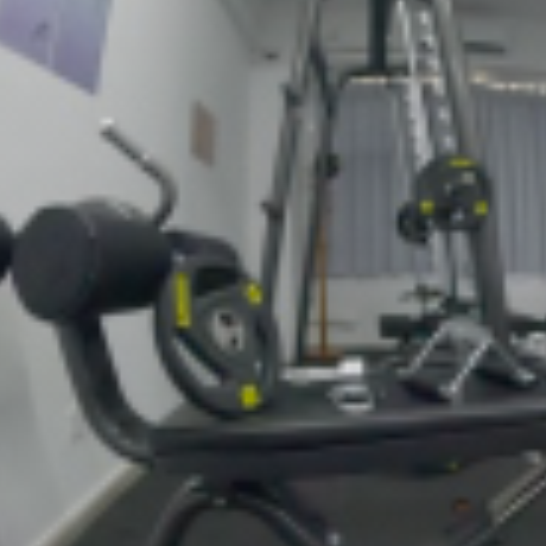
the point at column 192, row 80 distance to camera	9 feet
farther of the point at column 264, row 2 and the point at column 133, row 192	the point at column 264, row 2
the point at column 210, row 121 range from camera	10 feet
the point at column 347, row 454 camera distance	2 feet
the point at column 56, row 353 distance from viewpoint	5 feet
the point at column 459, row 80 distance to camera	7 feet
distance between the point at column 133, row 192 and the point at column 210, row 121	4 feet
